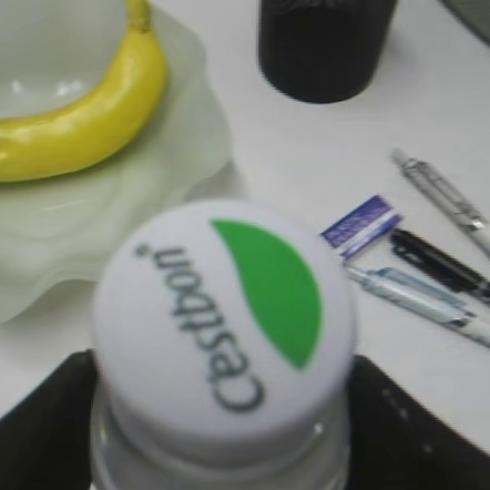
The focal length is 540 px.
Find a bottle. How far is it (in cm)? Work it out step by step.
Pixel: (319, 44)
Edges: (258, 51), (380, 51)
Size in pixels = 380 − 258 = 122 px
Physical size ≈ 7.4 cm
Distance from the camera = focal length × physical size / size in pixels = 540 × 7.4 / 122 = 32.8 cm
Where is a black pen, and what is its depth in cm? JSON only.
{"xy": [410, 248], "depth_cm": 29.0}
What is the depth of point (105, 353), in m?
0.082
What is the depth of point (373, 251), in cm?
29.8
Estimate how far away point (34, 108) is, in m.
0.346
